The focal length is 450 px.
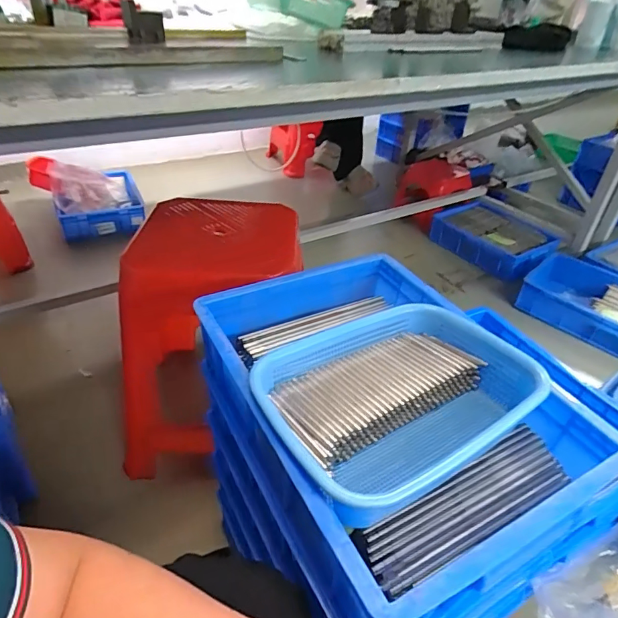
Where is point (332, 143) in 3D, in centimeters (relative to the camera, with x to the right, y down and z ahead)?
(9.6, -68.4, 185.5)

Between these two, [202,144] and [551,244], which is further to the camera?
[202,144]

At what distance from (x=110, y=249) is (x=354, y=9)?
48.79 inches

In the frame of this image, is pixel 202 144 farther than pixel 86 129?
Yes

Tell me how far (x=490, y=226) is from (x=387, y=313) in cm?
149.1

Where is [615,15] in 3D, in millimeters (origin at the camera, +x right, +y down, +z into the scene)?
(804, -771, 1176)

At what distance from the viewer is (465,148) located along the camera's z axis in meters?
2.096

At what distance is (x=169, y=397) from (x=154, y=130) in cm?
73.7

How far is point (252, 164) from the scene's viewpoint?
82.28 inches

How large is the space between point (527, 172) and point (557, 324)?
110.7 centimetres

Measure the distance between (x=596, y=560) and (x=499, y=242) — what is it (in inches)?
45.13

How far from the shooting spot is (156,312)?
0.708 meters

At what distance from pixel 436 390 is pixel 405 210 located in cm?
127.2

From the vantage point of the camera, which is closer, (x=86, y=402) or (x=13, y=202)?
(x=86, y=402)

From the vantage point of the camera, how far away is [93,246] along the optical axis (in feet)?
5.960

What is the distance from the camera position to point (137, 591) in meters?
0.276

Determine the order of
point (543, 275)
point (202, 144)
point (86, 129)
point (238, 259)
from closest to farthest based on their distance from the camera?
point (86, 129), point (238, 259), point (543, 275), point (202, 144)

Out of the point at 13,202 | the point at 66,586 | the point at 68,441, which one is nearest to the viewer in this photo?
the point at 66,586

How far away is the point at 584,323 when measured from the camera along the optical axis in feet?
4.342

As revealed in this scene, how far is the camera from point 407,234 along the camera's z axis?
1.712 meters

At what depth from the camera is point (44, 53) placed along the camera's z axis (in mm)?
528

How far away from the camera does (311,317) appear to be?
65.2cm

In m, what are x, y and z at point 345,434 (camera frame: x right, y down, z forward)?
(0.036, 0.124, 0.445)
